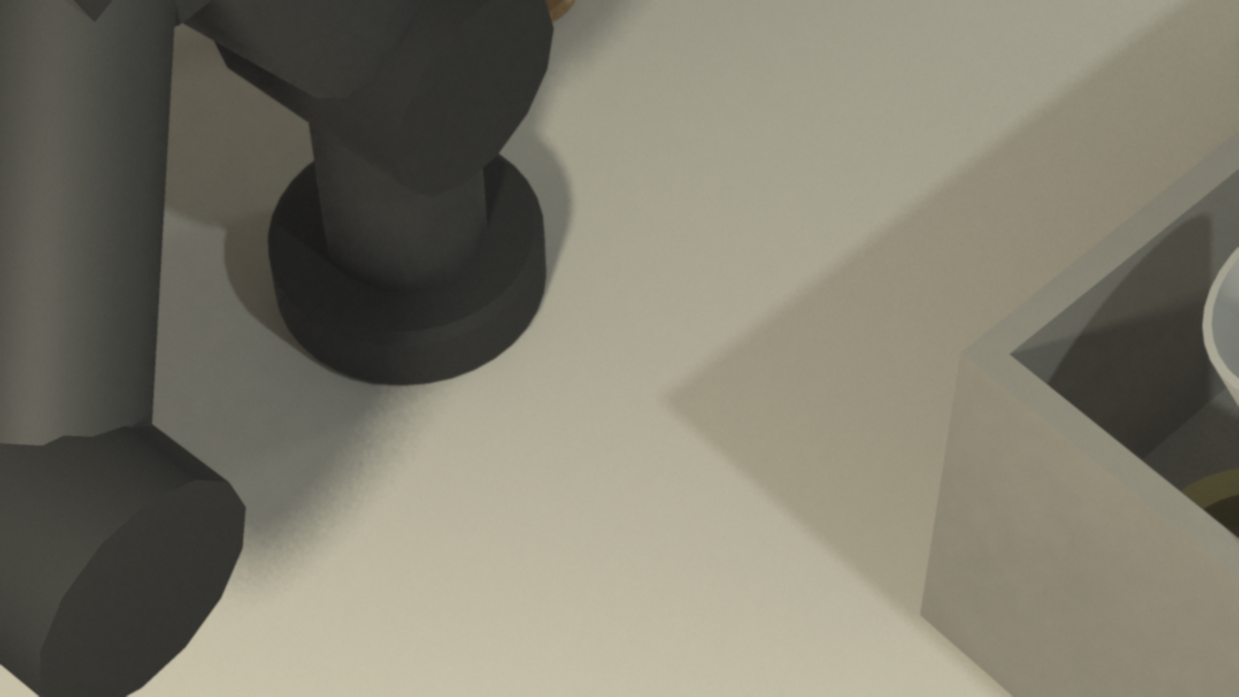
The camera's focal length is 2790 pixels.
Question: Point [170, 312] is how far from the camera?
[A] 115 cm
[B] 291 cm
[C] 183 cm
[D] 72 cm
Answer: A

Question: Give me the range from the camera to point [248, 79].
[A] 185 cm
[B] 105 cm
Answer: B

Question: What's the range from the camera to point [373, 191]?
[A] 70 cm
[B] 30 cm
[C] 46 cm
[D] 106 cm
Answer: D

Question: What's the z-distance of point [211, 462] from the camera?
[A] 60 cm
[B] 111 cm
[C] 33 cm
[D] 203 cm
Answer: B

Question: Where along the depth axis is point [326, 98], counting from the camera?
[A] 54 cm
[B] 188 cm
[C] 29 cm
[D] 101 cm
Answer: D

